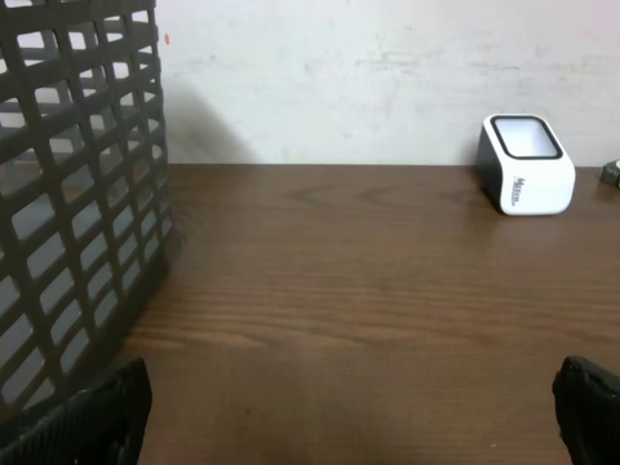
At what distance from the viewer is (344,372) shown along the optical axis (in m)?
0.301

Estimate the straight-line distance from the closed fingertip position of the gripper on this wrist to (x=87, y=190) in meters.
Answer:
0.206

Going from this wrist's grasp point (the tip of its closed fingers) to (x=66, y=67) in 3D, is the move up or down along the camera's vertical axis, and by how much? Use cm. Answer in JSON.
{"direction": "up", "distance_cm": 11.4}

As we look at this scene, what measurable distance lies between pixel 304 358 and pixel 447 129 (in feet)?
1.333

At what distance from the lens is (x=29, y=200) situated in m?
0.195

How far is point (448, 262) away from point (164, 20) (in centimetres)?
44.5

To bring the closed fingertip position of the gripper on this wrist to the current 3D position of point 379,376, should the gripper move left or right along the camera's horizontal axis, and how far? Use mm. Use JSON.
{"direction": "right", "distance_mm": 42}

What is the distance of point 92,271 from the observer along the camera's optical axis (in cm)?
26.3

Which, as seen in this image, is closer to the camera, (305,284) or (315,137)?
(305,284)

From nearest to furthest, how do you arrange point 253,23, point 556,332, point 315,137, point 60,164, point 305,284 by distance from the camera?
point 60,164 < point 556,332 < point 305,284 < point 253,23 < point 315,137

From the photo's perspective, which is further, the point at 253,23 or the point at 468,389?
the point at 253,23

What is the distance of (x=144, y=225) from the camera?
13.67 inches

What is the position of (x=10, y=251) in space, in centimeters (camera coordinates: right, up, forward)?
(-12.5, -0.8, 18.8)

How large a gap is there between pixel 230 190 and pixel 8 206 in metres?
0.372

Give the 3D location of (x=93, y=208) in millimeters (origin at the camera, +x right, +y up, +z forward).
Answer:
(-132, 15, 271)

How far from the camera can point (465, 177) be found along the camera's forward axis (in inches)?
22.47

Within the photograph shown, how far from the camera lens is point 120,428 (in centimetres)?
9.1

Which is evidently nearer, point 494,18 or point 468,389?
point 468,389

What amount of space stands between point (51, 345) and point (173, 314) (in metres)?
0.134

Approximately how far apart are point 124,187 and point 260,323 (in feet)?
0.471

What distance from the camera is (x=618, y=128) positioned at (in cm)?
55.9

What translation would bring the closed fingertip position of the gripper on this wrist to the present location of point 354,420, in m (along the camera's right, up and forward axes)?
(0.021, -0.088, 0.174)

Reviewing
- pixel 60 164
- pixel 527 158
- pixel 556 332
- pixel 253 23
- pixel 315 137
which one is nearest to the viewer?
pixel 60 164

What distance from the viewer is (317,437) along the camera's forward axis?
261mm

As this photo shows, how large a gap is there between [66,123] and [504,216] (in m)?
0.440

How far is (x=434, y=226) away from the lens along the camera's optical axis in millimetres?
465

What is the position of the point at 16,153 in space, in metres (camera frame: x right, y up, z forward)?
(-0.121, 0.033, 0.185)
